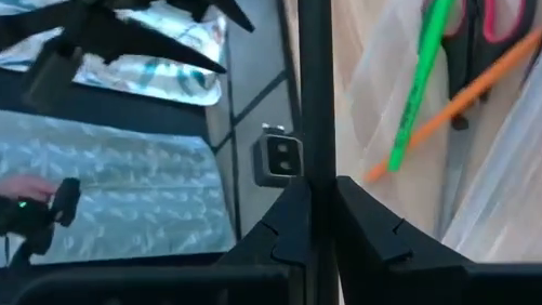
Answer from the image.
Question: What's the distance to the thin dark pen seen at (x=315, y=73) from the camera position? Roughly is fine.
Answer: Approximately 4 in

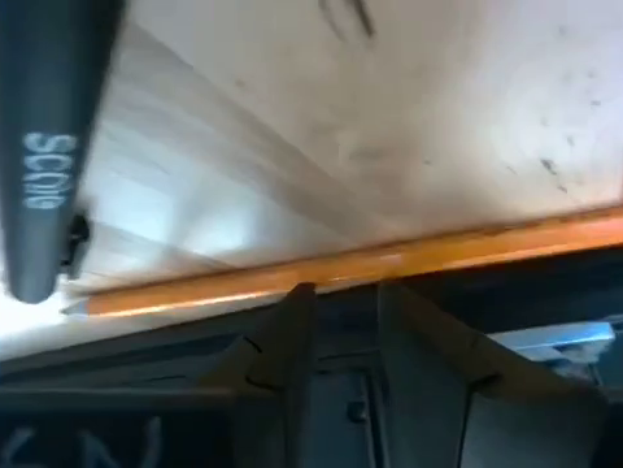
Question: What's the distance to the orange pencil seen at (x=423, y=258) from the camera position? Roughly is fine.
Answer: Approximately 4 in

